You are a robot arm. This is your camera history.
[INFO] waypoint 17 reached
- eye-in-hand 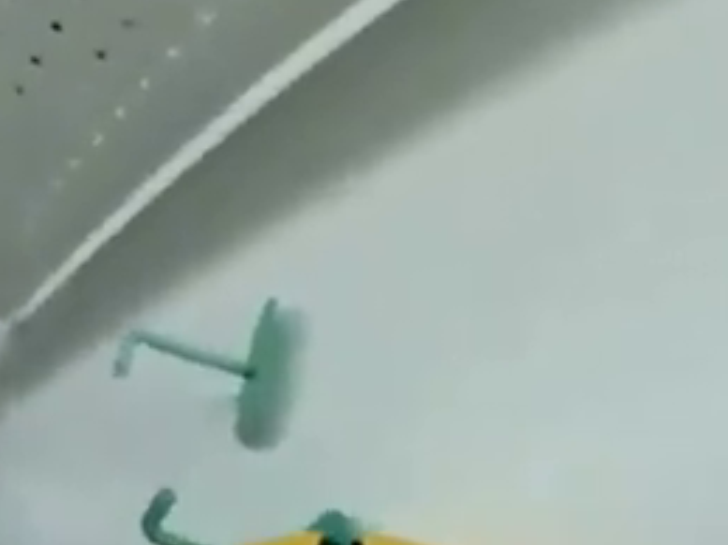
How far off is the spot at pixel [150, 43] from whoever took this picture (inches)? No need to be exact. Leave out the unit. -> 9
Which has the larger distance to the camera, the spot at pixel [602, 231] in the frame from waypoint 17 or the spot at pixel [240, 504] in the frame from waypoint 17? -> spot at pixel [240, 504] in the frame from waypoint 17
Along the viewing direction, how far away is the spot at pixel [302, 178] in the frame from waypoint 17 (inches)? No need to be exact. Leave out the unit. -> 8
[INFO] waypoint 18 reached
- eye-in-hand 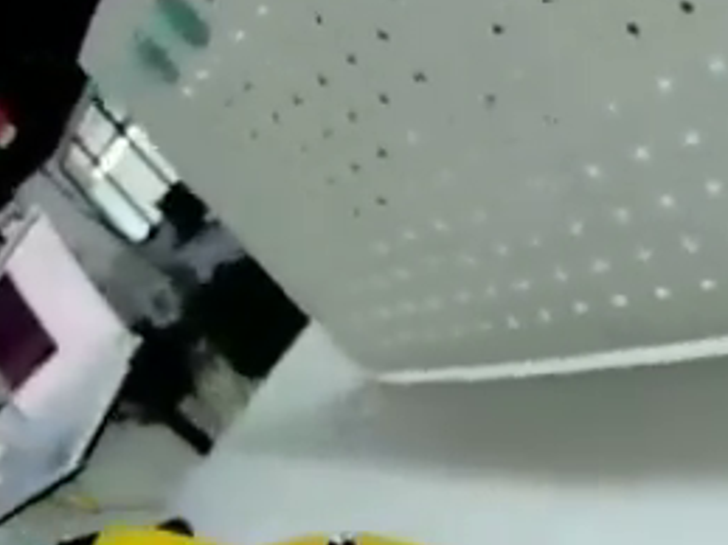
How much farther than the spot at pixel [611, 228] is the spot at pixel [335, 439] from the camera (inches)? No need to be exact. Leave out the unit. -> 8
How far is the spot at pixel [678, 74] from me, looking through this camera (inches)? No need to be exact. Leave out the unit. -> 8
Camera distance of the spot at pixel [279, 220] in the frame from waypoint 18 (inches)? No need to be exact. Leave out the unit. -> 16
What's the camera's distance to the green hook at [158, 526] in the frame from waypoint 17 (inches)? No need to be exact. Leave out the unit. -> 7
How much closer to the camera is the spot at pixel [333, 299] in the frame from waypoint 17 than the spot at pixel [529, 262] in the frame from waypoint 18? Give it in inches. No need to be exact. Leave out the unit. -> 6
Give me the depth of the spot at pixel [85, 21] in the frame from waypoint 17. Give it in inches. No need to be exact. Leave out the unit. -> 9
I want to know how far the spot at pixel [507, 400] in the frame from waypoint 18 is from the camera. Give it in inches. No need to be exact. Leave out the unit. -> 15
